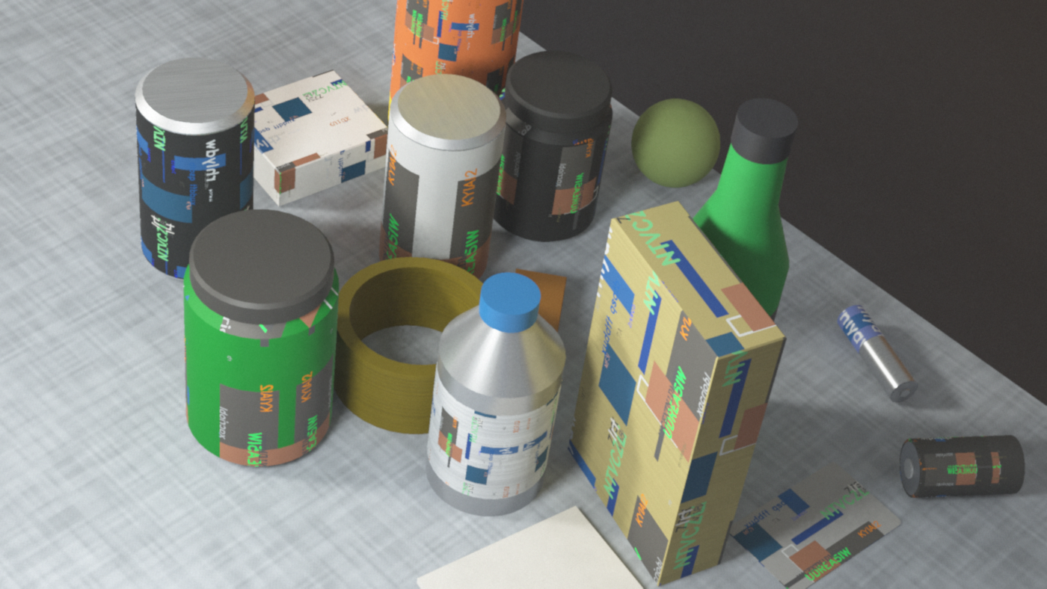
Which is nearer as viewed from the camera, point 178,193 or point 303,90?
point 178,193

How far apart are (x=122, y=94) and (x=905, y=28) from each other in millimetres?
1445

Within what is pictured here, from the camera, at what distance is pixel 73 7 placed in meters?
1.319

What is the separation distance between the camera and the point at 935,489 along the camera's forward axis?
42.24 inches

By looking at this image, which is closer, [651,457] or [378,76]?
[651,457]

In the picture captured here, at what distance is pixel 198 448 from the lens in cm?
105.9

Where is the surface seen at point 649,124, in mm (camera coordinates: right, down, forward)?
(79, -107, 1223)

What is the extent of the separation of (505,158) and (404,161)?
93mm

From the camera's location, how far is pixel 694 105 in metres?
1.231

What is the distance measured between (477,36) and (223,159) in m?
0.175

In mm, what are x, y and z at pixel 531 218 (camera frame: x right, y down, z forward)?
(5, -46, 1184)

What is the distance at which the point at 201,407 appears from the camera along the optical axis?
3.382 ft

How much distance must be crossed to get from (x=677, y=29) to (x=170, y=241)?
4.575 feet

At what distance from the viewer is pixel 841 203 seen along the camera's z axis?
2.224 m

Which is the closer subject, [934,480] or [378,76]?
[934,480]

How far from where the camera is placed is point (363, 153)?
3.990 feet

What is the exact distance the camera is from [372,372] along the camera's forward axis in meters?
1.056
